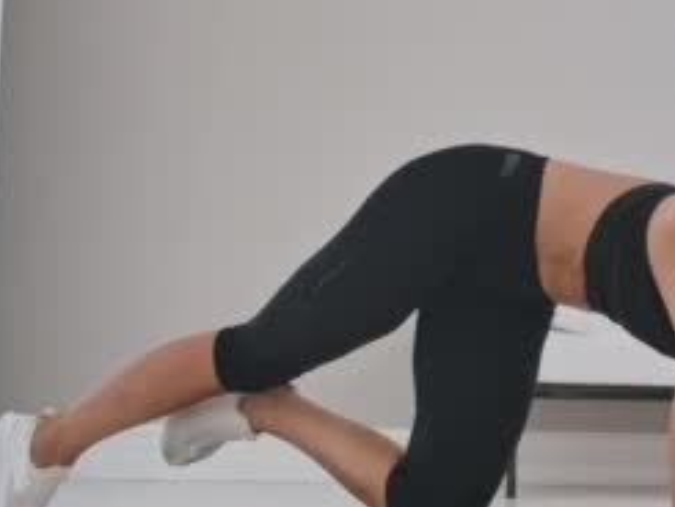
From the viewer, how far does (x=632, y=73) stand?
16.9 ft

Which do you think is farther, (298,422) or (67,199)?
(67,199)

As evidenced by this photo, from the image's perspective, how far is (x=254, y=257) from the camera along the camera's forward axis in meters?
5.07

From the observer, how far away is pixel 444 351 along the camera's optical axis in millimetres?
2311

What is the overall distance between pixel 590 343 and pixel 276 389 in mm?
2018

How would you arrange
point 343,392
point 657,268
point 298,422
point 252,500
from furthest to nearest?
point 343,392, point 252,500, point 298,422, point 657,268

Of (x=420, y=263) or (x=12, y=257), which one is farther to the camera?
(x=12, y=257)

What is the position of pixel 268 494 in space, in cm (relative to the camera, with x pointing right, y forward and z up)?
(-18, 435, -65)

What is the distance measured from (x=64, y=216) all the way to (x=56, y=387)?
1.74 feet

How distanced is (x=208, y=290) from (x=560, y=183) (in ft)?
9.72

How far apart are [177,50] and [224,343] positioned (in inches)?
112

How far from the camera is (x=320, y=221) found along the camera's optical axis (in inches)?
200

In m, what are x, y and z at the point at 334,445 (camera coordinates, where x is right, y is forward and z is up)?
(0.00, 2.43, -0.29)

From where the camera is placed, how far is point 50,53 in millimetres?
5116

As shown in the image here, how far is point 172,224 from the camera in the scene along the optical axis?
16.7 ft

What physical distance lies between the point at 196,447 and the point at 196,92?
2722 millimetres

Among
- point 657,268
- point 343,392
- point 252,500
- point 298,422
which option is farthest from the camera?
point 343,392

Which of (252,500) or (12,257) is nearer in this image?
(252,500)

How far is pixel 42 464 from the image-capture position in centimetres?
267

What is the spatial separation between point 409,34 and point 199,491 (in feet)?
5.43

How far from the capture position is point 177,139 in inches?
201

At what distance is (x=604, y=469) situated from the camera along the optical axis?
4.97m

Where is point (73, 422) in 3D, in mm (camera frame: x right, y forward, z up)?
(-416, 2575, -268)
